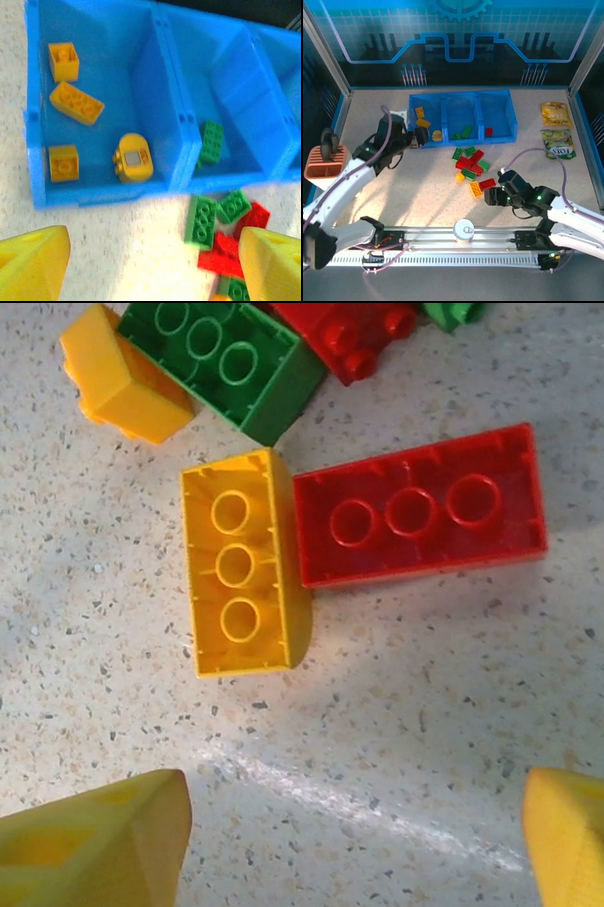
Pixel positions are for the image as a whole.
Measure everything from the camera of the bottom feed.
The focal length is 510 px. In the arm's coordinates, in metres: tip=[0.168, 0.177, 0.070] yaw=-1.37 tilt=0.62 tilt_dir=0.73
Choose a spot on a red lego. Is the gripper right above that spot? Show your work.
Red lego: at (419, 511)
Going straight down, the gripper lands at: (424, 737)
Offset right in the picture ≈ 0.003 m
Offset up in the picture ≈ 0.062 m
Picture right, in the arm's axes = (cos(yaw), sin(yaw)) = (cos(-1.37), sin(-1.37)) = (0.199, -0.980)
Picture up, in the arm's axes = (-sin(yaw), cos(yaw)) = (0.980, 0.199)
Move = offset right × picture right + offset up × picture up = 0.003 × (0.199, -0.980) + 0.062 × (0.980, 0.199) = (0.061, 0.009) m
Goal = tip + move = (0.168, 0.177) + (0.061, 0.009) = (0.229, 0.186) m
Distance to move = √(0.061² + 0.009²) = 0.062 m
Lined up (within 0.02 m)? 0.062 ≥ 0.02, so no
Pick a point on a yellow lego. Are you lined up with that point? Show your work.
Yellow lego: at (241, 564)
Going straight down, the gripper lands at: (424, 737)
Offset right in the picture ≈ -0.050 m
Offset up in the picture ≈ 0.051 m
Picture right, in the arm's axes = (cos(yaw), sin(yaw)) = (cos(-1.37), sin(-1.37)) = (0.199, -0.980)
Picture up, in the arm's axes = (-sin(yaw), cos(yaw)) = (0.980, 0.199)
Move = offset right × picture right + offset up × picture up = -0.050 × (0.199, -0.980) + 0.051 × (0.980, 0.199) = (0.040, 0.059) m
Goal = tip + move = (0.168, 0.177) + (0.040, 0.059) = (0.208, 0.236) m
Distance to move = √(0.040² + 0.059²) = 0.071 m
Lined up (within 0.02 m)? 0.071 ≥ 0.02, so no
